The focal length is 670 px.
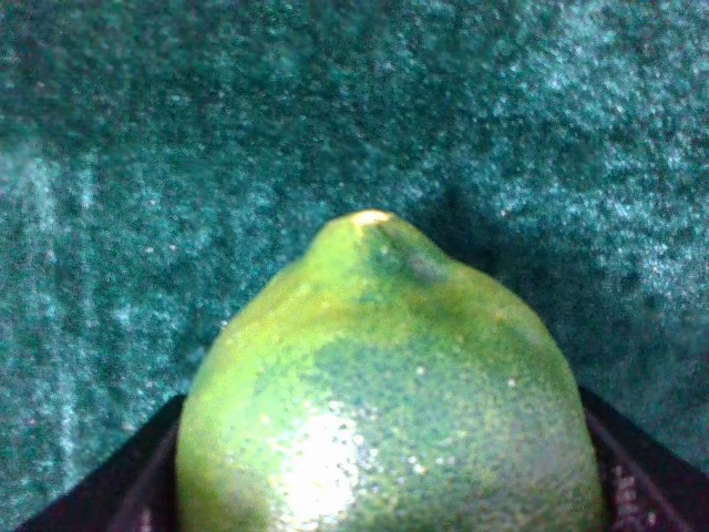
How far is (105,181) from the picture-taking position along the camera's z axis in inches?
4.74

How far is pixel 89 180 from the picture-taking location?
0.120m

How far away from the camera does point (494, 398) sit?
0.080 metres

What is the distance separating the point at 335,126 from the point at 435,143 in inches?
0.70

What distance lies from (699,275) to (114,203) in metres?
0.108

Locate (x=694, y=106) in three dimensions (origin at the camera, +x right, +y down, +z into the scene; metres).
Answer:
(0.058, -0.028, 0.114)

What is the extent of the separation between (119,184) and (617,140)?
0.088 metres

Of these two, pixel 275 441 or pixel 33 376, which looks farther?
pixel 33 376

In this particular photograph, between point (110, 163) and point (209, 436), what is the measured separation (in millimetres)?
59

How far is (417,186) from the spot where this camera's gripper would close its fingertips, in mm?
46

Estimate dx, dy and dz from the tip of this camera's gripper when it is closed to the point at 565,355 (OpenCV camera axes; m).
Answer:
(0.037, -0.014, 0.010)

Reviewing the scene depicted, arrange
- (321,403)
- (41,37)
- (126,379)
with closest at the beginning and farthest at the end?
(321,403) < (41,37) < (126,379)

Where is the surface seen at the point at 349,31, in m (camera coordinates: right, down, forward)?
(0.000, -0.040, 0.111)

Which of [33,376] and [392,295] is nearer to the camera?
[392,295]

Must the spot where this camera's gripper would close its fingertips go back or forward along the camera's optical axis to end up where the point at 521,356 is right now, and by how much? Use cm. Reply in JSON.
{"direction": "back", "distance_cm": 3.5}

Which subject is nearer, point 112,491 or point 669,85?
point 112,491

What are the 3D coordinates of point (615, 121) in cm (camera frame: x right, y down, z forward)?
(4.5, -2.5, 11.5)

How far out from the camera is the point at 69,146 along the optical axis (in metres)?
0.118

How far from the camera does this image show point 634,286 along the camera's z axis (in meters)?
0.125

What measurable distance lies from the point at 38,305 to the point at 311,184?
0.058 m

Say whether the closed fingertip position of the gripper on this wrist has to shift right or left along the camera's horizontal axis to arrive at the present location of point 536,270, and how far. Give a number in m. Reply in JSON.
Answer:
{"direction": "right", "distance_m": 0.030}

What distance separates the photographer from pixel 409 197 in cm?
12.0

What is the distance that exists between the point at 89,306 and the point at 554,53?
3.78 inches

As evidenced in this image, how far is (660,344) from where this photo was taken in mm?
129

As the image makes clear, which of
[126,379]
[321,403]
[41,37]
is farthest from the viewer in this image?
[126,379]

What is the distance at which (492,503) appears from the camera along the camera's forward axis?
0.077 m

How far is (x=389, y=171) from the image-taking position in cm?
11.9
